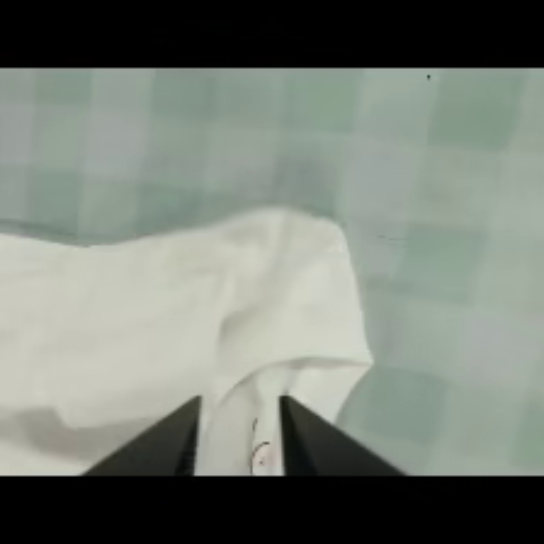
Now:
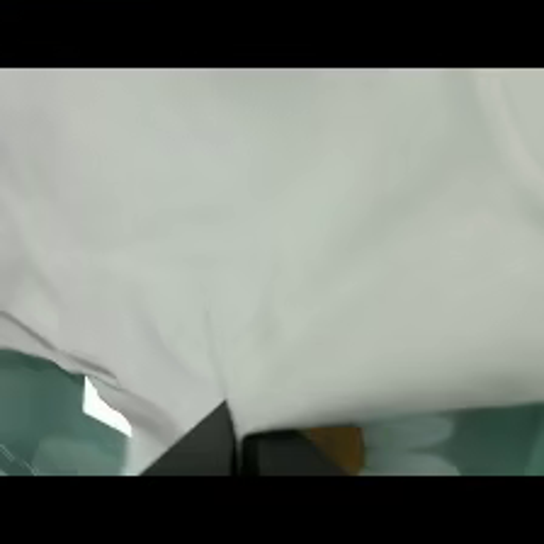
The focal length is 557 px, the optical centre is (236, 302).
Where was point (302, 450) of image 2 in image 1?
on the gripper
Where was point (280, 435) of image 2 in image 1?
on the gripper
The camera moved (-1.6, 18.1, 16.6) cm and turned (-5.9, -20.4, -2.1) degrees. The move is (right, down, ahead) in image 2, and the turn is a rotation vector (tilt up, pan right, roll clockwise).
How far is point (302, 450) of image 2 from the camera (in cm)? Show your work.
Match in image 1: it moves with the camera, so can't triangulate
Depth ≈ 14.6 cm
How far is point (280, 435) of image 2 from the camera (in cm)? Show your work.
Match in image 1: it moves with the camera, so can't triangulate
Depth ≈ 15.6 cm
